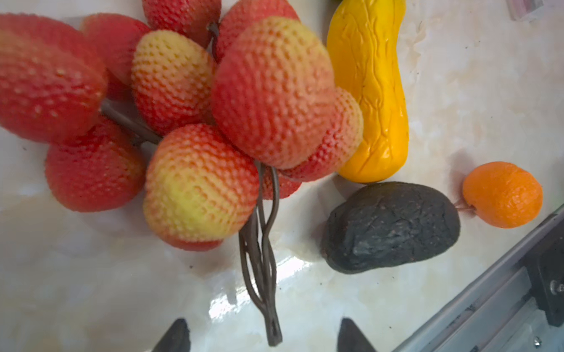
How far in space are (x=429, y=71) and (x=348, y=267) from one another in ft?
0.615

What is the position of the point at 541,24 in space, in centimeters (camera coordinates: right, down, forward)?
(30.9, -16.9, 35.9)

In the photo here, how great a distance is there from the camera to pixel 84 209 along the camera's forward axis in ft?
0.353

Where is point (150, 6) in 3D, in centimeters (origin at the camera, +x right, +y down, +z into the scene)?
(-6.2, -7.5, 12.8)

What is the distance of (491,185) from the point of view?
0.231 metres

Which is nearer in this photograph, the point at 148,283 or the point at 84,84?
the point at 84,84

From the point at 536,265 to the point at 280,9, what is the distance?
1.100 ft

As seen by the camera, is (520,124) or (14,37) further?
(520,124)

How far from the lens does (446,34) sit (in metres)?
0.270

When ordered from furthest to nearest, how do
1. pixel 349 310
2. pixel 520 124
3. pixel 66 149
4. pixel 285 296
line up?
pixel 520 124
pixel 349 310
pixel 285 296
pixel 66 149

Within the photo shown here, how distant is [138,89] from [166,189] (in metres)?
0.044

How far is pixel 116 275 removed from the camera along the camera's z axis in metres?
0.131

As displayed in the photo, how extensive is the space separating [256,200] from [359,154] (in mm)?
99

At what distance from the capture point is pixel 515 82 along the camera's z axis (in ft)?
1.048

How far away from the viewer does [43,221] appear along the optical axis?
0.120m

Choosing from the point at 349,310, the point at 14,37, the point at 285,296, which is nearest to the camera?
the point at 14,37

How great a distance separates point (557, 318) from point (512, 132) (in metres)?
0.174

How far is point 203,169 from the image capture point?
79 millimetres

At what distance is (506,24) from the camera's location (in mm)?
322

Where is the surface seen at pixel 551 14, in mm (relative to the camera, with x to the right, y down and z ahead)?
(332, -188, 374)

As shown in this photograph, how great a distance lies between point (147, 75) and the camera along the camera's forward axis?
9.5 centimetres

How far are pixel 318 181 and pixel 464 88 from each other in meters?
0.187
